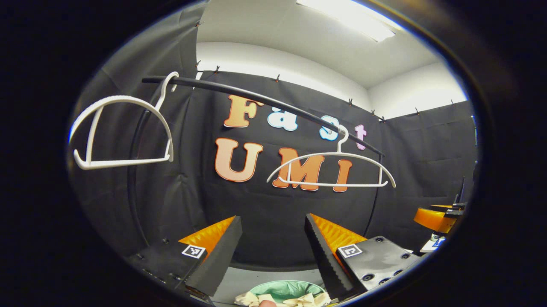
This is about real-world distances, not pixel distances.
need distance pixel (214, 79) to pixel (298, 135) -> 93 centimeters
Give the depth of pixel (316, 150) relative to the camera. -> 98 centimeters
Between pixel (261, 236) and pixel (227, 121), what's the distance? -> 98 centimeters
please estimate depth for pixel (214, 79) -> 95 centimeters
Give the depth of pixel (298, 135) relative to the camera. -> 97 centimeters
